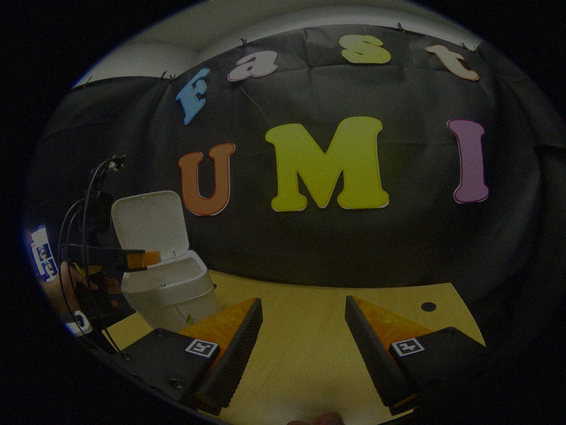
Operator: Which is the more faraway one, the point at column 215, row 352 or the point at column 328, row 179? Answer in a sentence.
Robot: When the point at column 215, row 352 and the point at column 328, row 179 are compared by camera distance, the farther is the point at column 328, row 179.
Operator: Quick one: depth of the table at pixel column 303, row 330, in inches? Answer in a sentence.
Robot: From where the picture was taken, the table at pixel column 303, row 330 is about 17.2 inches away.
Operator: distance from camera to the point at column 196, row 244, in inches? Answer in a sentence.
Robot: In this image, the depth of the point at column 196, row 244 is roughly 31.0 inches.
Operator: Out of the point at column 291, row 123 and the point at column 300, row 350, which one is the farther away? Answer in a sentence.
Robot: Of the point at column 291, row 123 and the point at column 300, row 350, the one with the larger depth is the point at column 291, row 123.
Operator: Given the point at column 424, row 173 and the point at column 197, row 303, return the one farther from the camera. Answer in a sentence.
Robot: Depth comparison of the point at column 424, row 173 and the point at column 197, row 303: the farther is the point at column 424, row 173.
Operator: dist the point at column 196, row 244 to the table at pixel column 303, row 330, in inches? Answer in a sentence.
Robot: The table at pixel column 303, row 330 lies at a distance from the point at column 196, row 244 of about 24.0 inches.
